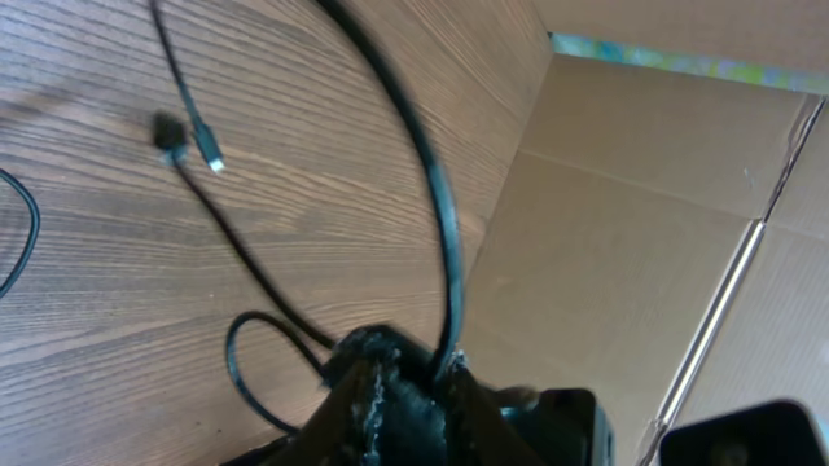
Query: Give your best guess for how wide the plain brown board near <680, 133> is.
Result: My estimate is 21.0 cm.
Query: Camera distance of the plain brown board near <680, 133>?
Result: Roughly 75.3 cm.
